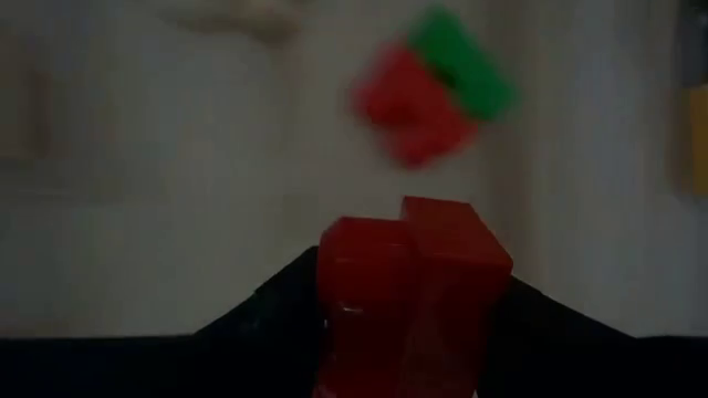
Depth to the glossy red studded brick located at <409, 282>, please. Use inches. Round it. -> 3 inches
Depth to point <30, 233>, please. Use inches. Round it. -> 9 inches
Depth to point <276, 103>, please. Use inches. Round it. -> 9 inches
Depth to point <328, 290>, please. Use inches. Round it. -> 3 inches
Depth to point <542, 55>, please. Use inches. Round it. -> 9 inches
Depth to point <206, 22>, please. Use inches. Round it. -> 8 inches
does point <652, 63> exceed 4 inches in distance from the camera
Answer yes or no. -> yes
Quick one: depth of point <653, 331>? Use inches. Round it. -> 9 inches
